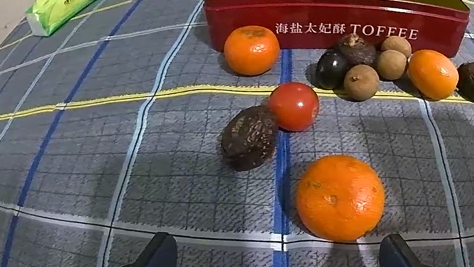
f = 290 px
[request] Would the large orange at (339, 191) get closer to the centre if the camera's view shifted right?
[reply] yes
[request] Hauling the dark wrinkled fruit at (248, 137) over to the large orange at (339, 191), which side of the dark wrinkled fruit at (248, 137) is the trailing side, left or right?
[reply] left
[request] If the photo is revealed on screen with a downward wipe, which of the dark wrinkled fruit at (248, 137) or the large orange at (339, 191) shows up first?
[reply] the dark wrinkled fruit
